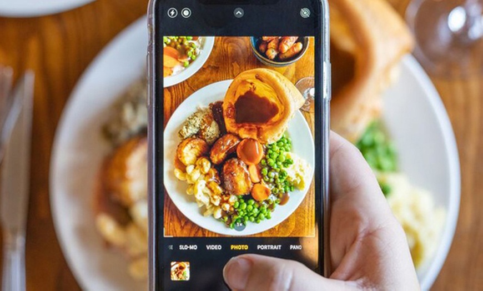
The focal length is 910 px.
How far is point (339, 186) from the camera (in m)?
0.490
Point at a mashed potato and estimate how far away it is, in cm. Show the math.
Pixel: (415, 216)
Edge pixels: (393, 172), (432, 256)
Span in the image = √((432 - 393)² + (256 - 172)²) = 93 px
Actual span ≈ 6.5 cm
Distance = focal length × actual span / span in the image = 910 × 6.5 / 93 = 63.6 cm
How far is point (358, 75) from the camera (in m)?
0.600
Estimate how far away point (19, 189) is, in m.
0.634
